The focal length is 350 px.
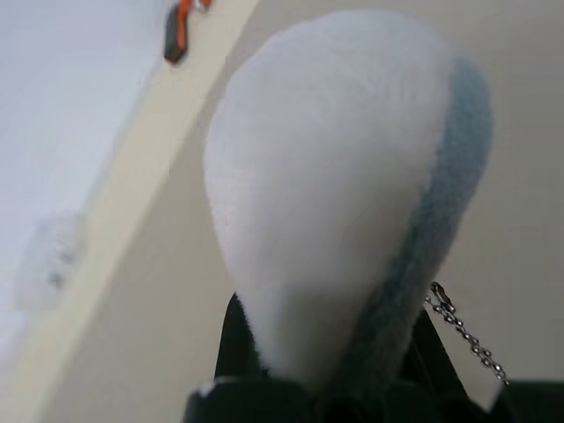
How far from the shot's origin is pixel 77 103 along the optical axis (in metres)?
0.461

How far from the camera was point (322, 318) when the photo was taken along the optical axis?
7.2 cm

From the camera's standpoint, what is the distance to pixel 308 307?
0.073 m

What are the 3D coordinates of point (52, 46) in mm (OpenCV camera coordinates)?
(-284, -206, 421)

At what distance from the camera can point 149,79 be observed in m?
0.493

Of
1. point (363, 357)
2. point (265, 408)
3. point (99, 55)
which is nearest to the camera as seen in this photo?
point (265, 408)

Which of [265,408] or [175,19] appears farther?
[175,19]

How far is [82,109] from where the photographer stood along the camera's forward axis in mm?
467

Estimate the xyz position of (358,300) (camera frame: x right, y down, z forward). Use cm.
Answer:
(1.6, 1.9, 7.4)

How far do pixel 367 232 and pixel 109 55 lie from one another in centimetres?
50.5

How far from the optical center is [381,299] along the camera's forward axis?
0.073 meters

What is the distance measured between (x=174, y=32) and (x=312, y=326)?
1.641ft

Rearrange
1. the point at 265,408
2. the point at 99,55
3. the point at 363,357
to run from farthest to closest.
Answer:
the point at 99,55 → the point at 363,357 → the point at 265,408

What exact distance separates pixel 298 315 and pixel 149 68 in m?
0.517

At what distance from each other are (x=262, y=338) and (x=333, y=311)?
16mm

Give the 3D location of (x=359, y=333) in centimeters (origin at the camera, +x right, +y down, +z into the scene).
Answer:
(1.6, 2.5, 7.0)

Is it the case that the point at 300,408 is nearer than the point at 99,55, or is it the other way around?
the point at 300,408

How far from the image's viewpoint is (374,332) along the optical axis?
70 mm

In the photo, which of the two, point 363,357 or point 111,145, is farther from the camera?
point 111,145

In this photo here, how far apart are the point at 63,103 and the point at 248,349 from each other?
1.668 feet

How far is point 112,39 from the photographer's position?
0.457 m

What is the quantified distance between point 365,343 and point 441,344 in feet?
0.053

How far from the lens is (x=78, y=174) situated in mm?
494
